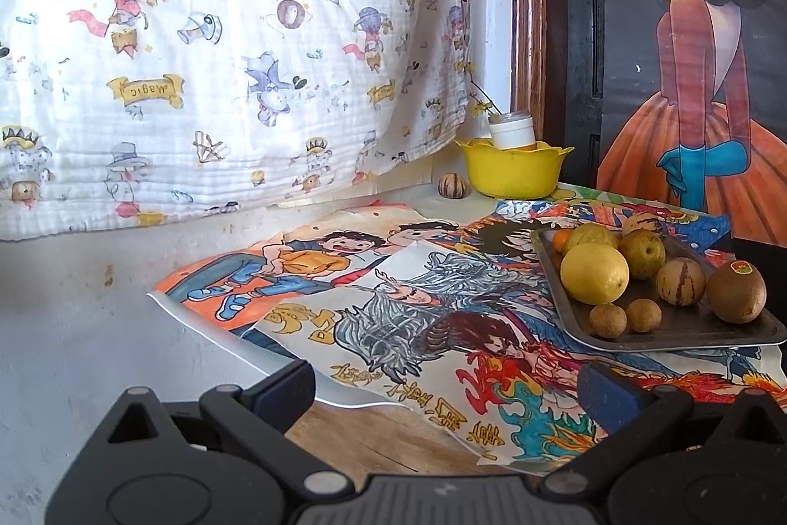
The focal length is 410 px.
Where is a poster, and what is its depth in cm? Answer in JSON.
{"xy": [708, 81], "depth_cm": 80.5}
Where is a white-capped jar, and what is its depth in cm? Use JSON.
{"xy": [512, 130], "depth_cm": 69.3}
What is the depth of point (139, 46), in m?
0.23
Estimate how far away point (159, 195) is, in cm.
29.4
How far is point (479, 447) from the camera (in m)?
0.18
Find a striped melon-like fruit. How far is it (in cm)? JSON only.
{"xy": [681, 283], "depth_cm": 32.2}
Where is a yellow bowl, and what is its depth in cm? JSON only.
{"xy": [499, 173], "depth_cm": 69.9}
